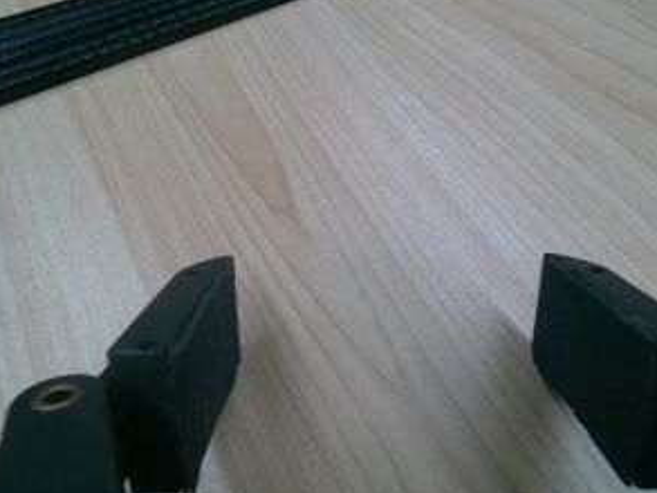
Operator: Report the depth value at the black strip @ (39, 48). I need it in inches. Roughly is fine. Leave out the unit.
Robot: 6
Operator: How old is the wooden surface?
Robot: Can't tell from the photo
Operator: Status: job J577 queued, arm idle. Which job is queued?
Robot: The queued job is J577.
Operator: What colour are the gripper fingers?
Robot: Black
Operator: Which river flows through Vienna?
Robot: The Danube
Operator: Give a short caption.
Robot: Open gripper above a wood-grain surface
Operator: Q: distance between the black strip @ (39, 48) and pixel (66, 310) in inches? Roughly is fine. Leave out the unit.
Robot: 4
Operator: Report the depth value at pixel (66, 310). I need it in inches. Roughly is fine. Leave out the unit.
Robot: 4
